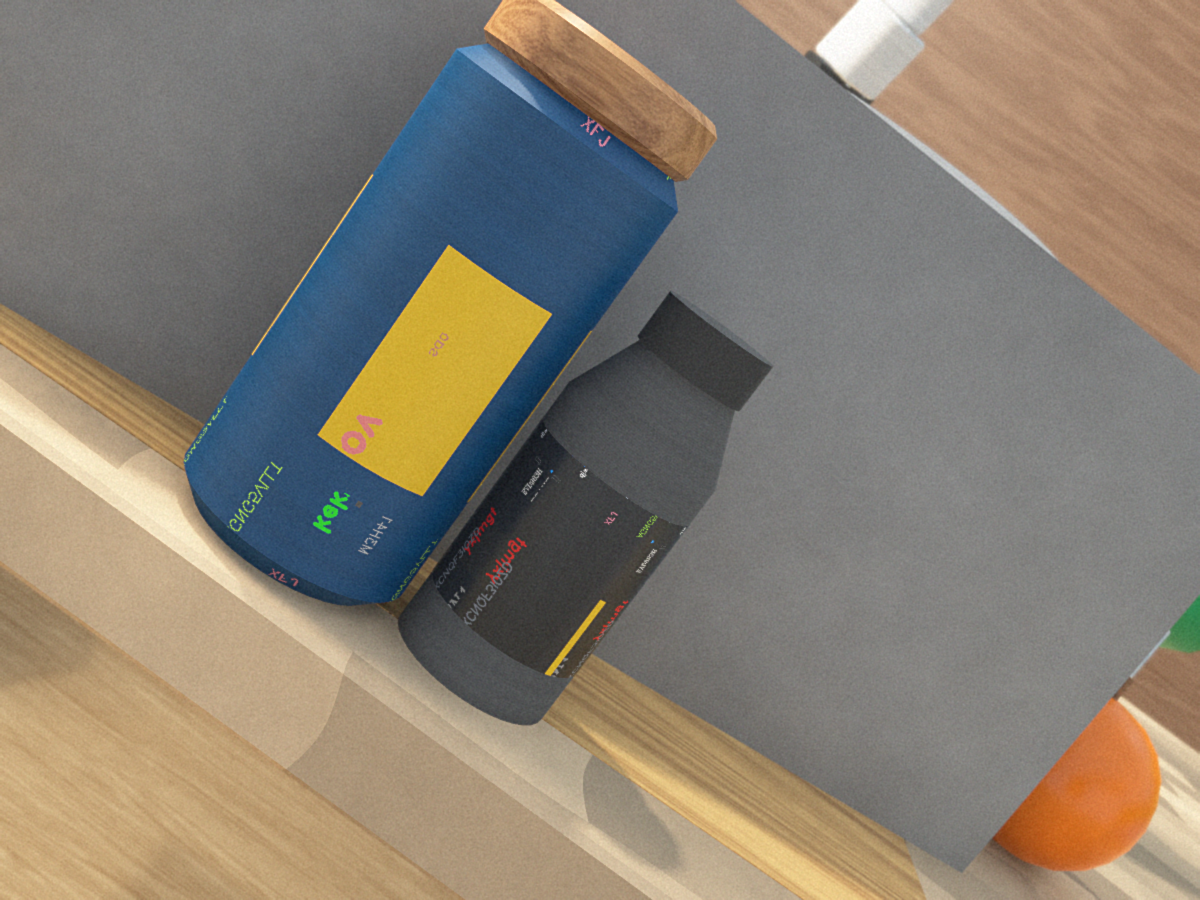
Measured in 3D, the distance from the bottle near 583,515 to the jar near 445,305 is 57 mm.
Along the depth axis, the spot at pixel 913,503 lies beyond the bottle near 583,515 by 97 mm.
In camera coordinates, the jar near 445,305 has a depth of 292 mm.
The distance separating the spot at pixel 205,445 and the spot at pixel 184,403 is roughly 57 mm.
